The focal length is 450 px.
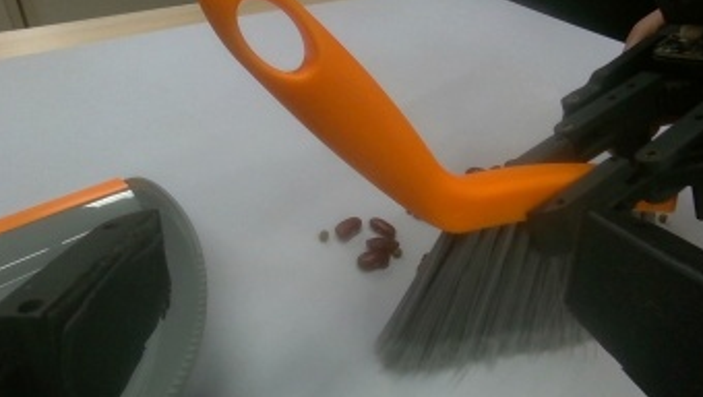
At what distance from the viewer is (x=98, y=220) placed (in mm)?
205

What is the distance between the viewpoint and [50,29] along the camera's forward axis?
15.77 inches

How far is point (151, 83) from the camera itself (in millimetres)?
312

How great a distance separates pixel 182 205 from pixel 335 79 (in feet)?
0.454

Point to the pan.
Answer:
(40, 261)

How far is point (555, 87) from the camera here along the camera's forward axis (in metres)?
0.416

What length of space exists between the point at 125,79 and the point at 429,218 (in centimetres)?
26.0

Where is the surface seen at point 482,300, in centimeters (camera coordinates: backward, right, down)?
(-19.7, 5.6, 4.4)

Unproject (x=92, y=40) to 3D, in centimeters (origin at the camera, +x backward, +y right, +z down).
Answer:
(-39.3, -23.7, -14.5)

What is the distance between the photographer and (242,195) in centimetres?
24.2

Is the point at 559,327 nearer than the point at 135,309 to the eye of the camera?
No

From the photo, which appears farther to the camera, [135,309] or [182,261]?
[182,261]

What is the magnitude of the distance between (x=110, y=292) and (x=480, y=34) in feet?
1.637

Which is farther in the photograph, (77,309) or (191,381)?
(191,381)

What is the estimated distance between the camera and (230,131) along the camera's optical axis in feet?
0.932

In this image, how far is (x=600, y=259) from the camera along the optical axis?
0.081m

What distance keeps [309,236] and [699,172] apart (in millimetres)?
159

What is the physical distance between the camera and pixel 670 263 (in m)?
0.066
